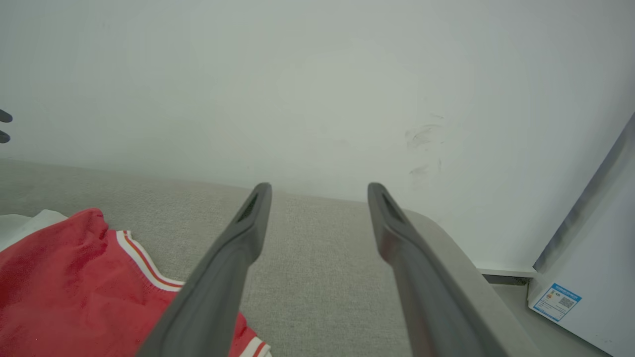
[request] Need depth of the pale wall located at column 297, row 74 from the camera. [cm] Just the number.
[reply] 53.0
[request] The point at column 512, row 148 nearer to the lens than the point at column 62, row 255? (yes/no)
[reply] no
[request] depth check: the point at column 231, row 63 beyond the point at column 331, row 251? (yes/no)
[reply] yes
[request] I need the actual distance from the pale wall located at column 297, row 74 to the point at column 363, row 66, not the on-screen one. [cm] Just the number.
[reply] 14.5
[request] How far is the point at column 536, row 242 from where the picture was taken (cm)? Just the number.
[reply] 75.2
